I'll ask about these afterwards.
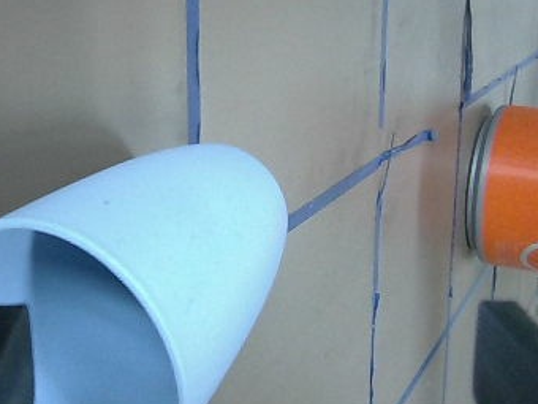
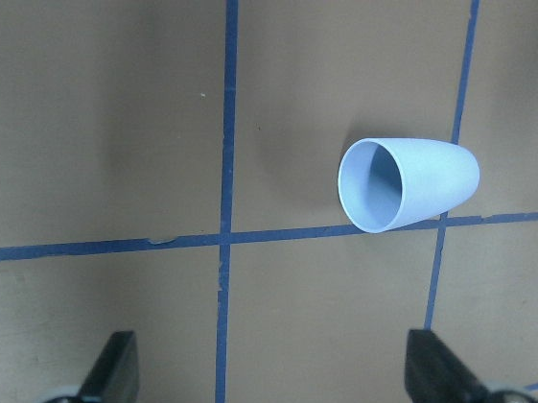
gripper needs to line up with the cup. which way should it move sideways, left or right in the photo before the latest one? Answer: left
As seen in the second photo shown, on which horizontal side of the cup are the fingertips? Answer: left
